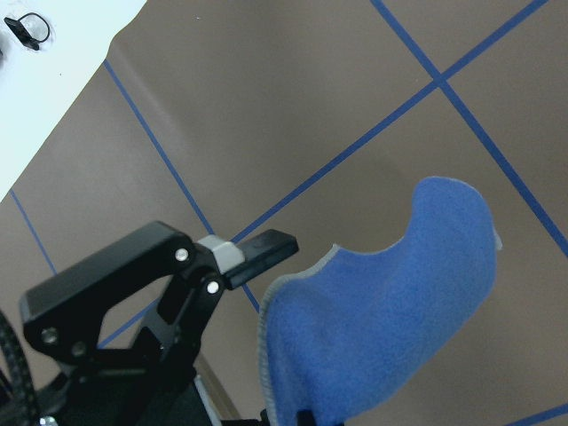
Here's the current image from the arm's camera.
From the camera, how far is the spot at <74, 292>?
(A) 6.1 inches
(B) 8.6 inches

(A) 6.1 inches

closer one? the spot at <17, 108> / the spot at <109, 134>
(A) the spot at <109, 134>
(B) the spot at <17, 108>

(A) the spot at <109, 134>

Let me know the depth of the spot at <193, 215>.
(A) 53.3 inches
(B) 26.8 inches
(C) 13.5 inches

(B) 26.8 inches

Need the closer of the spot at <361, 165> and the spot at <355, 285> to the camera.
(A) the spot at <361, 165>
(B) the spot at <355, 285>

(B) the spot at <355, 285>

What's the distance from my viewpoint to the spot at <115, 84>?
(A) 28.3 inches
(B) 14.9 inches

(A) 28.3 inches

